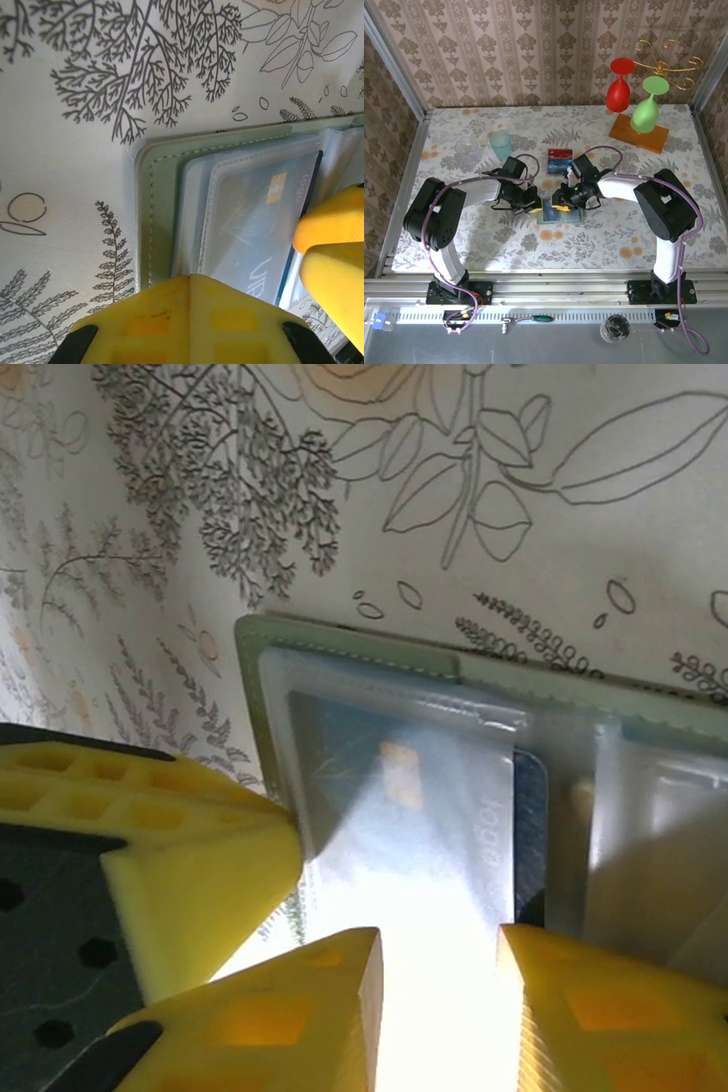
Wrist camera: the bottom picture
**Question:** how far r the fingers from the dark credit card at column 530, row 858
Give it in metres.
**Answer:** I'd put it at 0.022 m.

